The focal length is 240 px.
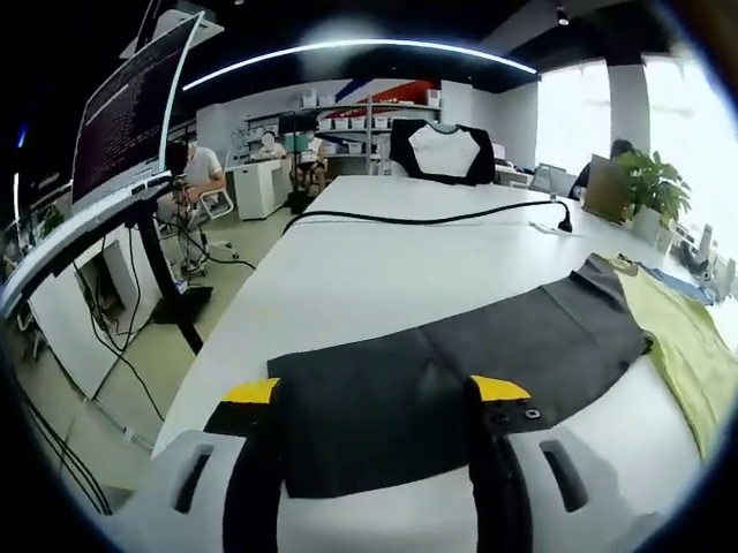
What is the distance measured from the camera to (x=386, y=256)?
0.27m

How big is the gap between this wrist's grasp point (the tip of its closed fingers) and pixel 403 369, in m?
0.02

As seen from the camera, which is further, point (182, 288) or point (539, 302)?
point (182, 288)

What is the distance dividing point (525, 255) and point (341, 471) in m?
0.31

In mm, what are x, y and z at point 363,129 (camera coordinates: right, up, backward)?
(-269, 2872, -4230)

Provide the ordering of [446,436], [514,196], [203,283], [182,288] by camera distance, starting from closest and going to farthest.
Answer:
[446,436] → [514,196] → [182,288] → [203,283]

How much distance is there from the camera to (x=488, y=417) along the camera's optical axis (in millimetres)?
71

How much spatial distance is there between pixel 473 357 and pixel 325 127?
528.0cm

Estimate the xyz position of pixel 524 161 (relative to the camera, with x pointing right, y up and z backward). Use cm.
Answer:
(273.7, 207.8, -355.8)

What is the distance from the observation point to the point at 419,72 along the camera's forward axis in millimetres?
3620

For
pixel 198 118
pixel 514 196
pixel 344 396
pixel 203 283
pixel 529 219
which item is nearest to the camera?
pixel 344 396

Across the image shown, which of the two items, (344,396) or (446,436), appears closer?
(446,436)

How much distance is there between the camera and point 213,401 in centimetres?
10.1

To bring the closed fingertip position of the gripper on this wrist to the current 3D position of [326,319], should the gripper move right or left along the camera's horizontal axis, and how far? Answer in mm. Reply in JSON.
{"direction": "left", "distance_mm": 34}

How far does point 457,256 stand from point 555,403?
7.73 inches

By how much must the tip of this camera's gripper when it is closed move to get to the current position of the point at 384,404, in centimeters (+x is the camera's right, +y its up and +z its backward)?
(0.6, -1.8, 1.2)

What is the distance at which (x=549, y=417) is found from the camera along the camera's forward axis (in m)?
0.09

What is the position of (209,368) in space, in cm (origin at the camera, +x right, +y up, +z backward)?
(-11.0, -6.2, -12.2)

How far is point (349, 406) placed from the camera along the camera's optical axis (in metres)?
0.11

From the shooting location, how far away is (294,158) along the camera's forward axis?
3208 millimetres

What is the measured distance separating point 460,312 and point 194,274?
2086 millimetres

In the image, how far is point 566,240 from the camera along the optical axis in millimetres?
346

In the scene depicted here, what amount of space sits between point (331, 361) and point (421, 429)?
2.64 inches

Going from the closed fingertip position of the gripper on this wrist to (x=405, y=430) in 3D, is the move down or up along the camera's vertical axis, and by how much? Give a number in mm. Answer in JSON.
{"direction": "down", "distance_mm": 26}

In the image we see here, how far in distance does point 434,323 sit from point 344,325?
0.07 meters

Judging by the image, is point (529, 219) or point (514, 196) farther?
point (514, 196)

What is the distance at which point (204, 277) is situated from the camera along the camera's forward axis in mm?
1598
